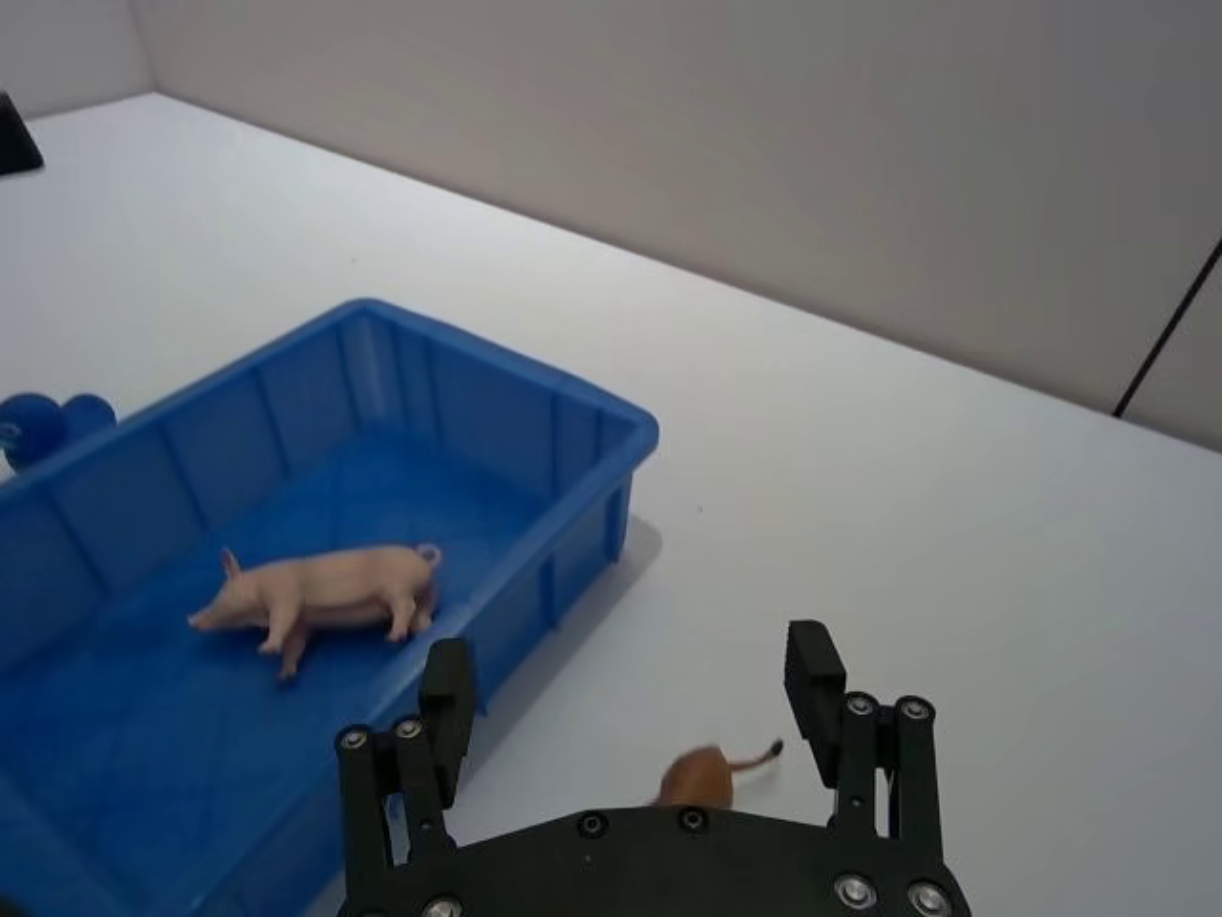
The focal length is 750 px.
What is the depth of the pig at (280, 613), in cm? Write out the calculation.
Real size ≈ 9.4 cm
Opposite edges: (189, 615), (434, 610)
Apparent size = sqrt((434 - 189)^2 + (615 - 610)^2) = 245 px
Depth = focal length * real size / apparent size = 750 * 9.4 / 245 = 28.8 cm
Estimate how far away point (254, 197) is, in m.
0.63
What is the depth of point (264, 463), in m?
0.35
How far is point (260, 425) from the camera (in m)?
0.34
